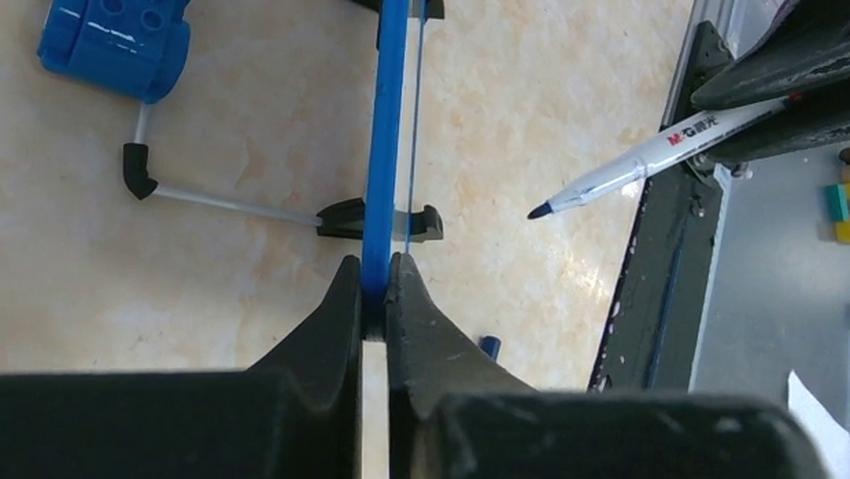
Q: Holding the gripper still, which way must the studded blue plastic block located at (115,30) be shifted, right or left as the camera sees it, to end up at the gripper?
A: right
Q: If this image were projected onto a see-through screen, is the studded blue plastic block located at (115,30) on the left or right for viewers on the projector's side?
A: left
